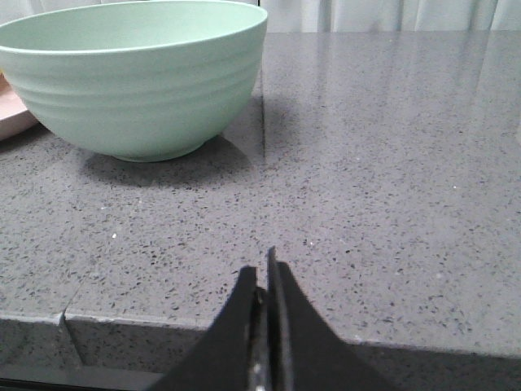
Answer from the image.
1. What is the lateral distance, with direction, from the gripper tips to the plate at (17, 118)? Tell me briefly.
About 198mm to the left, I think.
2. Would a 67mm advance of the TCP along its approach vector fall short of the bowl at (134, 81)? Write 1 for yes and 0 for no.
1
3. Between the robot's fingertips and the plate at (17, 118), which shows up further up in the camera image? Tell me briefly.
The plate at (17, 118) is further up in the camera image.
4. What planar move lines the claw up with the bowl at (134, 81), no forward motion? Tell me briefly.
74mm to the left and 46mm up to line up with the bowl at (134, 81).
